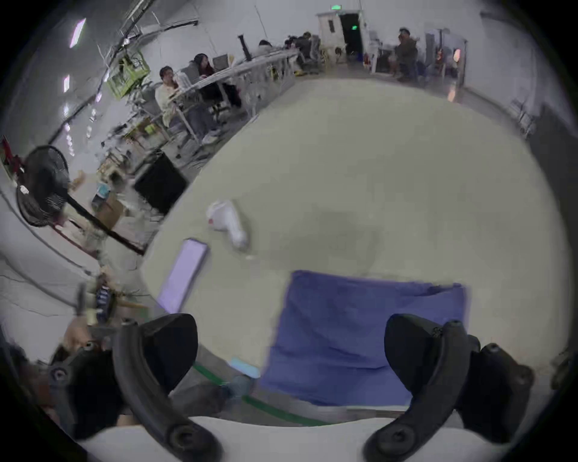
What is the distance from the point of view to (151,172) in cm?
102.3

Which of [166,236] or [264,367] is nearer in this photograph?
[264,367]

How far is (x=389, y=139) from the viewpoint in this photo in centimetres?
40.7

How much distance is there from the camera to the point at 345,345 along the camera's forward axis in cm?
20.5

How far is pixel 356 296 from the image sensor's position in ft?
0.793

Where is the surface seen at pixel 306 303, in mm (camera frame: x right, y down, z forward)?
(26, 112, 251)

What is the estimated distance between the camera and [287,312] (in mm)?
251

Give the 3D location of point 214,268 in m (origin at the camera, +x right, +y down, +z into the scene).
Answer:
(-0.151, 0.075, 0.319)

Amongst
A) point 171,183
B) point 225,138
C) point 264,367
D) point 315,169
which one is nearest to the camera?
point 264,367

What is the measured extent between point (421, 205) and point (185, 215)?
0.583 m

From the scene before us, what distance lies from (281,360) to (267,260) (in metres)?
0.173

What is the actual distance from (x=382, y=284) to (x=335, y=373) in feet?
0.510

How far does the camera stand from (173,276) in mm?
323

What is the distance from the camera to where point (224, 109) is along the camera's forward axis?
7.172 feet

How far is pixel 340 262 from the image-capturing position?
279mm

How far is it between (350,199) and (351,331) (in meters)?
0.245

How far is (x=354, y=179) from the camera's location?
0.357 metres

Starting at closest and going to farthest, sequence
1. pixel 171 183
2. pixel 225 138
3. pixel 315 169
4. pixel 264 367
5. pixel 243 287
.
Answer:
1. pixel 264 367
2. pixel 243 287
3. pixel 315 169
4. pixel 171 183
5. pixel 225 138

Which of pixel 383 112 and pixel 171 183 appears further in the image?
pixel 171 183

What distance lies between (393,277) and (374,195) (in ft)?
0.571

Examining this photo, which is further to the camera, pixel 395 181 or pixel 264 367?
pixel 395 181

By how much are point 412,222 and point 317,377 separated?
317mm

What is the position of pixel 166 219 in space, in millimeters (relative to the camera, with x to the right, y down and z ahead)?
(-377, -37, 439)
